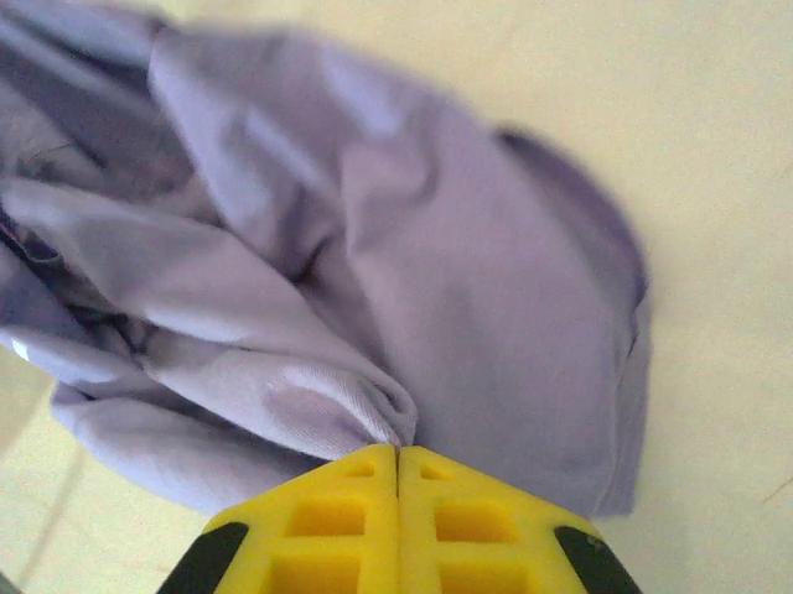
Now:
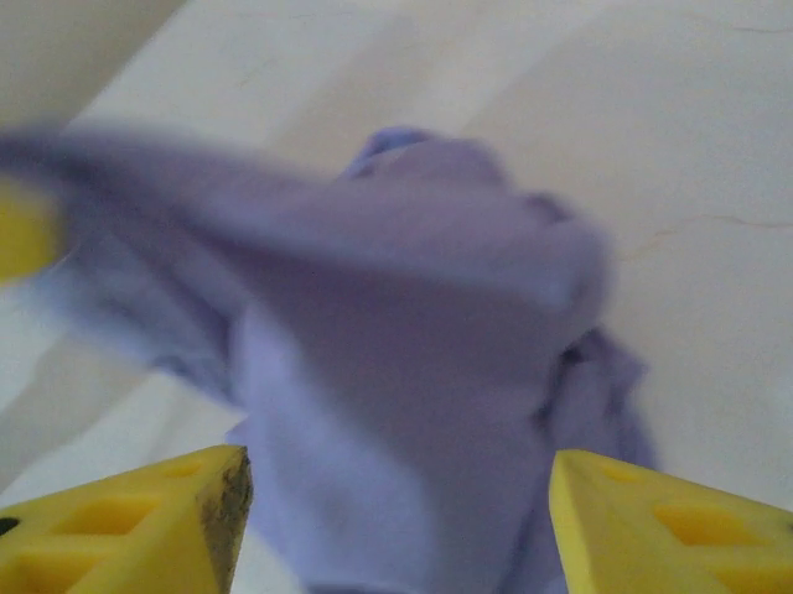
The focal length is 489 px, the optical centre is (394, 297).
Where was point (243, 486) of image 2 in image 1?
on the gripper
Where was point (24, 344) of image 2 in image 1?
out of view
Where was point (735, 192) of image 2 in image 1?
out of view
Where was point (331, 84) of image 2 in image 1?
[189, 21]
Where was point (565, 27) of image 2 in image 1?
out of view
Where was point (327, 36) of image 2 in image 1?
out of view
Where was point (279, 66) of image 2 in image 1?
hidden
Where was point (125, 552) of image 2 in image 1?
on the gripper
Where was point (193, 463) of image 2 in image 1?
on the gripper
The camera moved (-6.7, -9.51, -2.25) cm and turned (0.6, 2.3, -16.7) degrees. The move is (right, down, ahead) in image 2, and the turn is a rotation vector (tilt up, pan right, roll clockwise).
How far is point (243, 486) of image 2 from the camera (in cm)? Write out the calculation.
Match in image 1: it moves with the camera, so can't triangulate
Depth by eye: about 9.2 cm
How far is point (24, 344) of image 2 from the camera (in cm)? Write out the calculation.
Match in image 1: out of view, so can't triangulate
Depth by eye: about 44.7 cm
